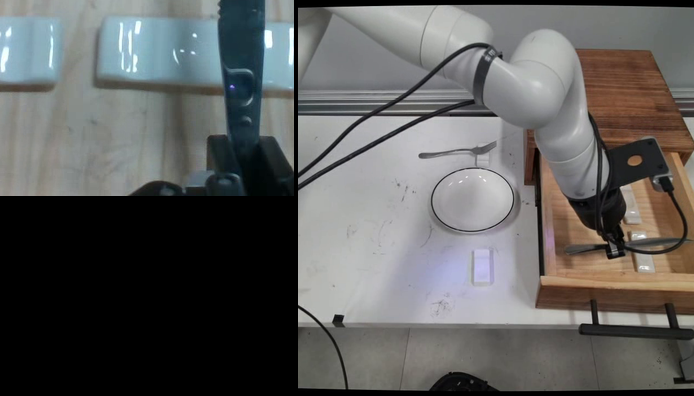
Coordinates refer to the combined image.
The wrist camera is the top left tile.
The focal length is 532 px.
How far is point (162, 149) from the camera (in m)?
0.261
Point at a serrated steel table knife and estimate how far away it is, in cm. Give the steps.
Position in the image: (245, 7)
Edges: (219, 14), (264, 14)
Apparent size = 264 - 219 = 45 px
Physical size ≈ 1.4 cm
Depth = focal length · physical size / apparent size = 532 · 1.4 / 45 = 16.6 cm
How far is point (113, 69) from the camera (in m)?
0.264
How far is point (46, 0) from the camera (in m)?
0.280
